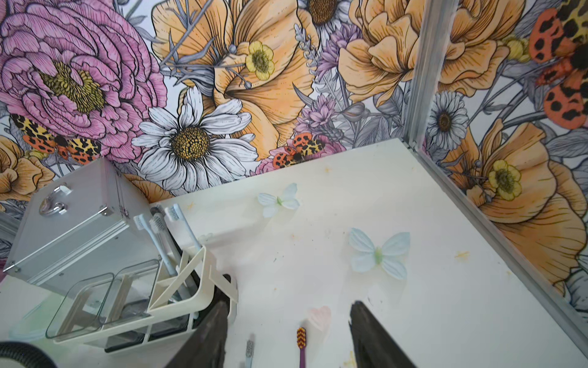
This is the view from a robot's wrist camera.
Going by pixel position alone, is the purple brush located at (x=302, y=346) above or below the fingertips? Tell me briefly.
The purple brush located at (x=302, y=346) appears below the fingertips in the photo.
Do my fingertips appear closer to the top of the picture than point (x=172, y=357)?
Yes.
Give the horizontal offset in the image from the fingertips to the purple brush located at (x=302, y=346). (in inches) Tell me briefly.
It comes to 0.7 in to the right.
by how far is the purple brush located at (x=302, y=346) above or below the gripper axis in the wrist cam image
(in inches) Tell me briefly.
About 8.9 in down.
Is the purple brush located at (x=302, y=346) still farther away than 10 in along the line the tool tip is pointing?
No
